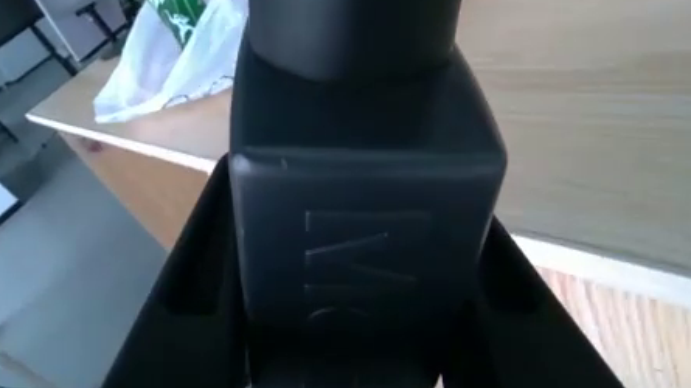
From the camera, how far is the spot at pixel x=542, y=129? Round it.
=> 29 cm
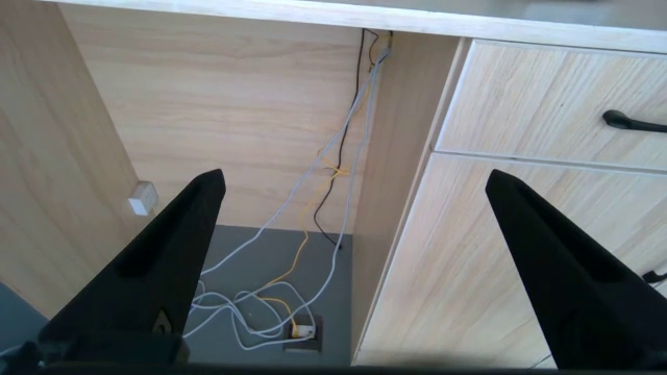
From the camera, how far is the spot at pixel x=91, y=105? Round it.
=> 94 cm
